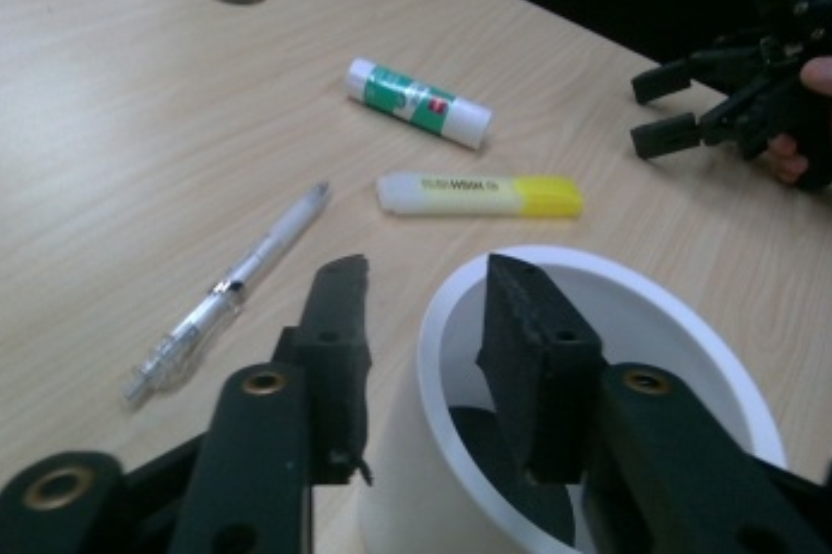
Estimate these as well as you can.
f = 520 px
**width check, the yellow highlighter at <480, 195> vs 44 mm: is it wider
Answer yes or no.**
No.

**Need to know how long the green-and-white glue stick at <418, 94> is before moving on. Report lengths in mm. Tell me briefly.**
Around 96 mm, longest side.

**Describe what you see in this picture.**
Black gripper jaws are open over a wooden table with a white round container, a clear pen, a yellow highlighter and a green and white glue stick, while a hand holds another black gripper at the right.

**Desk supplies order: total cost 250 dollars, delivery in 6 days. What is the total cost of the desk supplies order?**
The total cost is 250 dollars.

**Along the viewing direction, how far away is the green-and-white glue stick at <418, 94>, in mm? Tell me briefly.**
323 mm or so.

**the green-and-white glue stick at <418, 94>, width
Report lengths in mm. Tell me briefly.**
26 mm

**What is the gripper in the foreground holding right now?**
It isn't holding anything between its jaws.

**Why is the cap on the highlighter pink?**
It isn't pink; it's yellow.

